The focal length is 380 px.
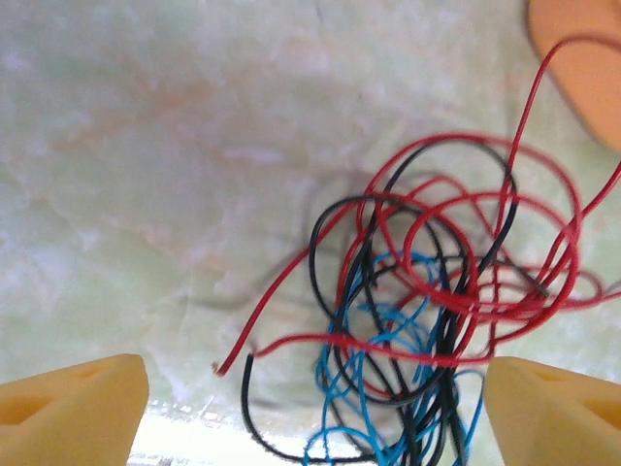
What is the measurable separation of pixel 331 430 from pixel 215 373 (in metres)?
0.068

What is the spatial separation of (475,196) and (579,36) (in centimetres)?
11.0

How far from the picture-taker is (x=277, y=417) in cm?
19.2

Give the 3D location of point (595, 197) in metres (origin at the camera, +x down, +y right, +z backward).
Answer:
(-0.025, 0.199, -0.264)

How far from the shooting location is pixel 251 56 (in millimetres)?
194

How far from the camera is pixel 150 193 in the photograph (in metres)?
0.177

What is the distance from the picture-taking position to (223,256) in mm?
187

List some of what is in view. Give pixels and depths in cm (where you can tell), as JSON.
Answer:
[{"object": "cables", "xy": [436, 291]}, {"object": "bench", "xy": [146, 146], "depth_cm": 17.7}]

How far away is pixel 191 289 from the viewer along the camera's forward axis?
182 millimetres

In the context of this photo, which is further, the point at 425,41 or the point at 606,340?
the point at 606,340

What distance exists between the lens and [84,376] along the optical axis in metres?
0.078

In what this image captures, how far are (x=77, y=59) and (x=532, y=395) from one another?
20.8 cm

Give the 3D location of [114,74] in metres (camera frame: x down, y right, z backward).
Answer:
(-0.073, -0.090, -0.174)

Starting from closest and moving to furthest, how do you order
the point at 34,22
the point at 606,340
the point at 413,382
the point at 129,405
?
the point at 129,405 → the point at 34,22 → the point at 413,382 → the point at 606,340

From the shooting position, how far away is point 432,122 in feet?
0.746

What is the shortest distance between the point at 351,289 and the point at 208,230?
81 mm

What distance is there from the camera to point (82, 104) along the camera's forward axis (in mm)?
169

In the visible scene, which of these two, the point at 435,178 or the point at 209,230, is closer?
the point at 209,230
